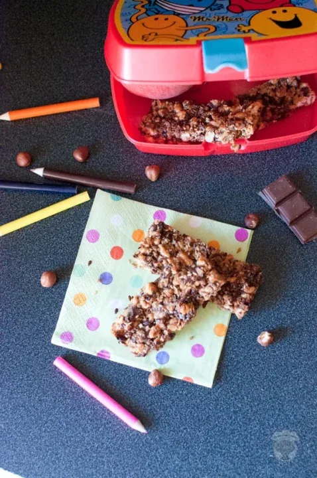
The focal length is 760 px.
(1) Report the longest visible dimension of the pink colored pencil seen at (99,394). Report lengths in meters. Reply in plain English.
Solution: Along its longest axis, the pink colored pencil seen at (99,394) measures 0.090m.
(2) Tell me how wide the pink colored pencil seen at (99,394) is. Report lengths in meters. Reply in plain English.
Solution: The real width of the pink colored pencil seen at (99,394) is roughly 0.008m.
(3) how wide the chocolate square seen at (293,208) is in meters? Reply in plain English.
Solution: The breadth of the chocolate square seen at (293,208) is about 0.023m.
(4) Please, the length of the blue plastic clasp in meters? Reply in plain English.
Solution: Based on the photo, the length of the blue plastic clasp is estimated at 0.031m.
